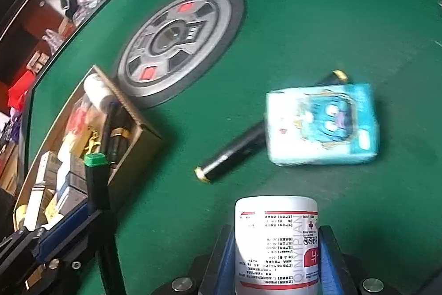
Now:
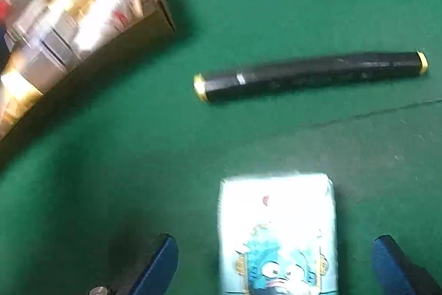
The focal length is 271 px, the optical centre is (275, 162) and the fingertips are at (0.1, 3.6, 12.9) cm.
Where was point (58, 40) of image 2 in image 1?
[78, 179]
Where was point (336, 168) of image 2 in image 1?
[315, 184]
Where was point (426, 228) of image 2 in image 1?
[400, 189]
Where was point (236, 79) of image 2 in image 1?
[221, 158]
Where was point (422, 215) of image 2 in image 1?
[391, 183]
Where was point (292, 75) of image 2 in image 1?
[255, 138]
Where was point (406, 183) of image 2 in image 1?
[368, 169]
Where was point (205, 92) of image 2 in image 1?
[204, 175]
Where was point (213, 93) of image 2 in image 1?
[209, 173]
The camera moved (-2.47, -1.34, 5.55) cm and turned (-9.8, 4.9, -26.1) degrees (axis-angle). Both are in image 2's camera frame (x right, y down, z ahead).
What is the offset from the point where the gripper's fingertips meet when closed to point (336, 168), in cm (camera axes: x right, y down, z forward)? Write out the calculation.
Match in image 1: (315, 184)
Lens distortion: small
Without the rotation = (315, 184) rotated by (9.8, -4.9, 26.1) degrees = (289, 149)
Shift in x = 289 - 336 = -47 px
Pixels from centre = 289 - 275 = 14 px
Depth = (focal length × move right - pixels from centre × move ahead) / shift = (271 × (-2.47) - 14 × 5.55) / (-47) = (-669.37 - 77.7) / (-47) = -747.07 / (-47) = 15.9 cm
Right of the camera = (x - centre x) × depth / focal length = (336 - 275) × 15.9 / 271 = 3.6 cm
Down from the camera = (y - centre y) × depth / focal length = (168 - 162) × 15.9 / 271 = 0.4 cm
From the fingertips = (right, down, depth) - fingertips = (3.6, 0.4, 15.9) - (0.1, 3.6, 12.9) = (3.5, -3.2, 3.0) cm
Between the fingers? no
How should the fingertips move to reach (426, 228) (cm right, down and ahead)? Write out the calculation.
Match in image 1: (400, 189)
Lens distortion: too large to triangulate
Estimated depth ≈ 13.7 cm
Right of the camera ≈ 8.8 cm
Down from the camera ≈ 3.9 cm
From the fingertips = (right, down, depth) - fingertips = (8.8, 3.9, 13.7) - (0.1, 3.6, 12.9) = (8.7, 0.3, 0.8) cm
Between the fingers? no
